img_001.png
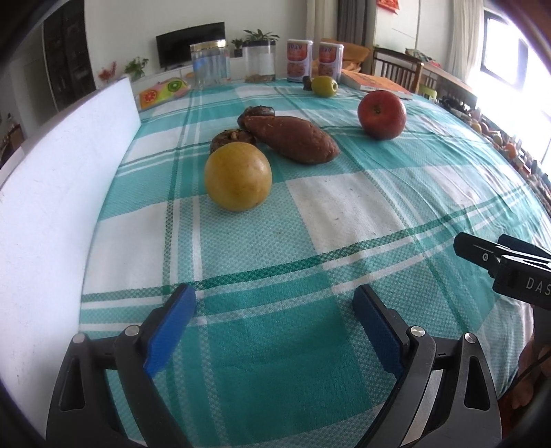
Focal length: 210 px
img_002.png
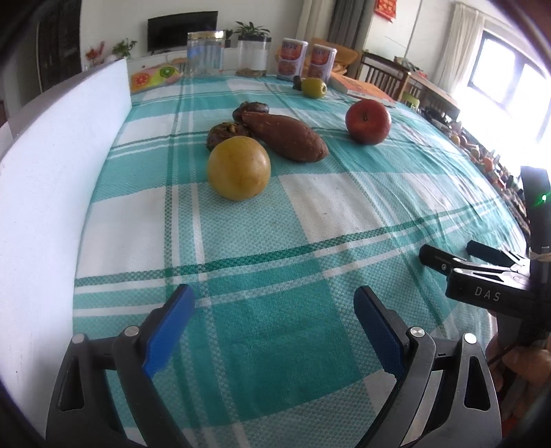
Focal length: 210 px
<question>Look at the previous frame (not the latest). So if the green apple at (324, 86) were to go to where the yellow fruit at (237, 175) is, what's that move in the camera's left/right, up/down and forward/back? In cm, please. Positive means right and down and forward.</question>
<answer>(-12.1, +23.8, -20.3)</answer>
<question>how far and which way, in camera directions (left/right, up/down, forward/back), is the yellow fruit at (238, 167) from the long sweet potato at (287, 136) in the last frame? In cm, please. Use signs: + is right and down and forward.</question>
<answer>(-3.8, +4.7, -5.3)</answer>
